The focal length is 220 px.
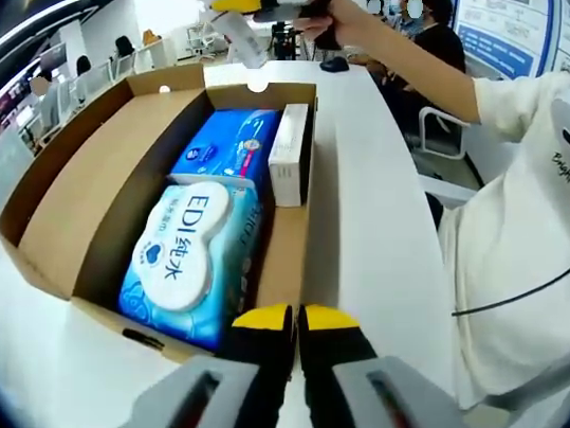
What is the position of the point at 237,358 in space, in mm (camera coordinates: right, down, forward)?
(-16, 47, 61)

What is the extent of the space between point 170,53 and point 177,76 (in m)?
4.535

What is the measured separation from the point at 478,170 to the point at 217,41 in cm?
431.5

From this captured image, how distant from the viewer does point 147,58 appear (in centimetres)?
279.5

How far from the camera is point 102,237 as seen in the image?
0.128 meters

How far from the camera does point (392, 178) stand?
0.272 meters

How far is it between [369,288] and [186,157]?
0.735ft

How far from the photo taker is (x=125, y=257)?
0.509ft

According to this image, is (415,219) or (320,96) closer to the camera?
(415,219)

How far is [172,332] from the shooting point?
4.82 inches

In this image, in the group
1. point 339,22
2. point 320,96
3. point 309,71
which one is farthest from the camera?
point 309,71

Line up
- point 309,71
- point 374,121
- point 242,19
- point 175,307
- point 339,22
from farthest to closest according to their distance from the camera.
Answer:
point 309,71 > point 374,121 > point 339,22 > point 242,19 > point 175,307

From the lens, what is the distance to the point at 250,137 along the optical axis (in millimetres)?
229

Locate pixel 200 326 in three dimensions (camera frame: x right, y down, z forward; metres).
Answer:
(-0.055, 0.073, 0.124)

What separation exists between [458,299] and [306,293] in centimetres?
21.0

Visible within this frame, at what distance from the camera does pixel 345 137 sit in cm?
32.8

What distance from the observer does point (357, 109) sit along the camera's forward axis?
1.272 ft

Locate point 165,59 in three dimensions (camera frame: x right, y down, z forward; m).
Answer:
(-2.295, -2.891, 3.018)

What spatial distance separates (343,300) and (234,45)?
27.4 centimetres

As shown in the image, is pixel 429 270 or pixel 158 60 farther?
pixel 158 60

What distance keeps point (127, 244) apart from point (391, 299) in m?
0.243

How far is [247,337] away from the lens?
2.90 inches

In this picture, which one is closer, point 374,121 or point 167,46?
point 374,121
